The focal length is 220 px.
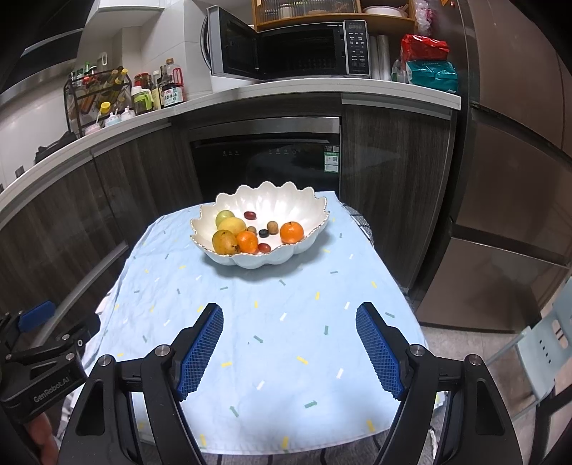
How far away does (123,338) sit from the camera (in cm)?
27.4

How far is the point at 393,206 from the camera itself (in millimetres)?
635

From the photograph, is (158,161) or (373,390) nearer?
(373,390)

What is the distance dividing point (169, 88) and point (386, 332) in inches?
41.58

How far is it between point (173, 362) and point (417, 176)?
2.240 feet

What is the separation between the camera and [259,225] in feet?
1.667

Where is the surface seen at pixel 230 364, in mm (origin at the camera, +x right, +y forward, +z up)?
(-77, 255, -155)

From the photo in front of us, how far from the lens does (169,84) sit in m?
0.645

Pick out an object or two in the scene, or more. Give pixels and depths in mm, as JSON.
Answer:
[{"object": "blue cloth", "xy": [250, 339], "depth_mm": 287}, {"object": "fruits", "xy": [247, 233], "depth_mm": 412}]

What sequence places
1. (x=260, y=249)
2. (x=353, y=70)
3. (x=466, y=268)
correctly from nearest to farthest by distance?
(x=260, y=249) < (x=466, y=268) < (x=353, y=70)

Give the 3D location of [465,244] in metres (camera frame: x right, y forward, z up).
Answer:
(0.501, 0.483, 0.008)

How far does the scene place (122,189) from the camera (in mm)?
566

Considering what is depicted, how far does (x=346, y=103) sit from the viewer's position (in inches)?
19.63

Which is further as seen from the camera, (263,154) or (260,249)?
(263,154)

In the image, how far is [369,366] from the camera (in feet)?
0.771

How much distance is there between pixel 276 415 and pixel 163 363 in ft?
0.658

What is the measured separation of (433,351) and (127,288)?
3.254 ft

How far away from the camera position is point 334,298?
33.3cm
